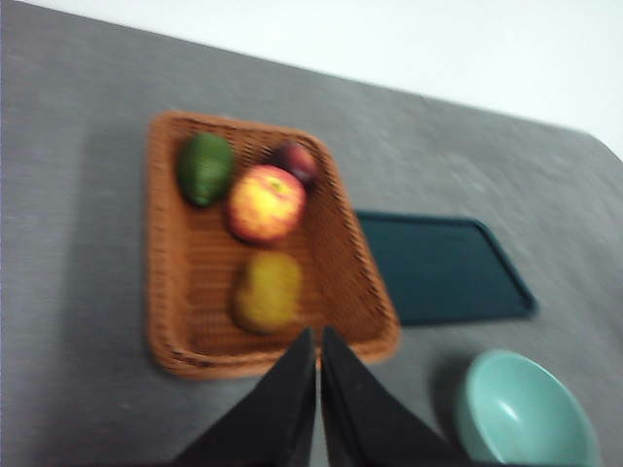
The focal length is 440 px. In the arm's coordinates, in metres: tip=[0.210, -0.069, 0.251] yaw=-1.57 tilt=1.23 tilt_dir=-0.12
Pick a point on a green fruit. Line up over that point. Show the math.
Green fruit: at (203, 168)
Where the gripper would land: below the image
Offset right in the image: about -0.063 m
Offset up in the image: about 0.284 m
Image right, in the arm's axes = (cos(yaw), sin(yaw)) = (cos(-1.57), sin(-1.57)) = (0.001, -1.000)
Image up, in the arm's axes = (-sin(yaw), cos(yaw)) = (1.000, 0.001)
Move = offset right * image right + offset up * image up = -0.063 * (0.001, -1.000) + 0.284 * (1.000, 0.001) = (0.284, 0.063) m
New position = tip + move = (0.210, -0.069) + (0.284, 0.063) = (0.494, -0.006) m
Length of the move = sqrt(0.284^2 + 0.063^2) = 0.291 m
Lined up before the move (within 0.02 m)? 0.291 >= 0.02, so no
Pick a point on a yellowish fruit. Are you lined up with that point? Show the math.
Yellowish fruit: at (267, 290)
Where the gripper would land: below the image
Offset right in the image: about 0.012 m
Offset up in the image: about 0.162 m
Image right, in the arm's axes = (cos(yaw), sin(yaw)) = (cos(-1.57), sin(-1.57)) = (0.001, -1.000)
Image up, in the arm's axes = (-sin(yaw), cos(yaw)) = (1.000, 0.001)
Move = offset right * image right + offset up * image up = 0.012 * (0.001, -1.000) + 0.162 * (1.000, 0.001) = (0.162, -0.012) m
New position = tip + move = (0.210, -0.069) + (0.162, -0.012) = (0.372, -0.081) m
Length of the move = sqrt(0.162^2 + (-0.012)^2) = 0.162 m
Lined up (within 0.02 m)? 0.162 >= 0.02, so no
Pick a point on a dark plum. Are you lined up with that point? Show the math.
Dark plum: at (294, 161)
Where the gripper would land: below the image
Offset right in the image: about 0.020 m
Offset up in the image: about 0.319 m
Image right, in the arm's axes = (cos(yaw), sin(yaw)) = (cos(-1.57), sin(-1.57)) = (0.001, -1.000)
Image up, in the arm's axes = (-sin(yaw), cos(yaw)) = (1.000, 0.001)
Move = offset right * image right + offset up * image up = 0.020 * (0.001, -1.000) + 0.319 * (1.000, 0.001) = (0.319, -0.020) m
New position = tip + move = (0.210, -0.069) + (0.319, -0.020) = (0.529, -0.089) m
Length of the move = sqrt(0.319^2 + (-0.020)^2) = 0.320 m
Lined up (within 0.02 m)? 0.320 >= 0.02, so no
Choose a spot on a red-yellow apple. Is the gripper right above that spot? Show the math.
Red-yellow apple: at (265, 201)
Where the gripper would land: below the image
Offset right in the image: about -0.003 m
Offset up in the image: about 0.245 m
Image right, in the arm's axes = (cos(yaw), sin(yaw)) = (cos(-1.57), sin(-1.57)) = (0.001, -1.000)
Image up, in the arm's axes = (-sin(yaw), cos(yaw)) = (1.000, 0.001)
Move = offset right * image right + offset up * image up = -0.003 * (0.001, -1.000) + 0.245 * (1.000, 0.001) = (0.245, 0.003) m
New position = tip + move = (0.210, -0.069) + (0.245, 0.003) = (0.455, -0.066) m
Length of the move = sqrt(0.245^2 + 0.003^2) = 0.245 m
Lined up (within 0.02 m)? 0.245 >= 0.02, so no
